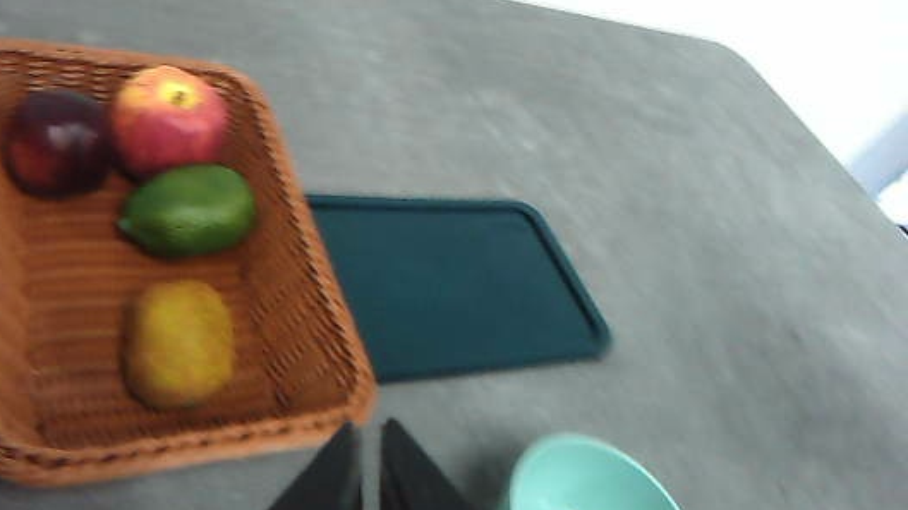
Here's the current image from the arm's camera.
To sit at the horizontal centre of the frame, the green fruit at (191, 208) should move right.
In the image, the sideways direction away from the small rounded orange-tan fruit for the gripper is right.
The green fruit at (191, 208) is the target; the vertical direction the small rounded orange-tan fruit needs to travel in the image is up.
